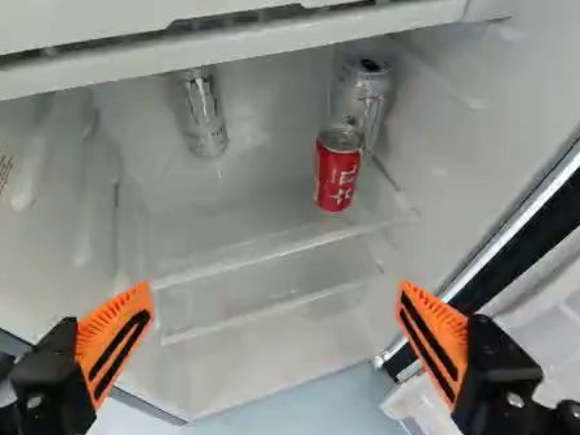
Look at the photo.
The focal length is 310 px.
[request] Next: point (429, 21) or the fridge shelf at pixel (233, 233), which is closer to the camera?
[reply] It's point (429, 21).
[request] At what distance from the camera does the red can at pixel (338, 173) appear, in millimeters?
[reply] Looks like 370 mm.
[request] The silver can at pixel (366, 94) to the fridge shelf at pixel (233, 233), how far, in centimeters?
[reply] Roughly 34.8 cm.
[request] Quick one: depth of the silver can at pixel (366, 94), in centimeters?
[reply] I'd say 37.1 cm.
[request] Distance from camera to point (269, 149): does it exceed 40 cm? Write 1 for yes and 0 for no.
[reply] 1
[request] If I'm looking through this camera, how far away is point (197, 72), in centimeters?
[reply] It's roughly 38.7 cm from the lens.
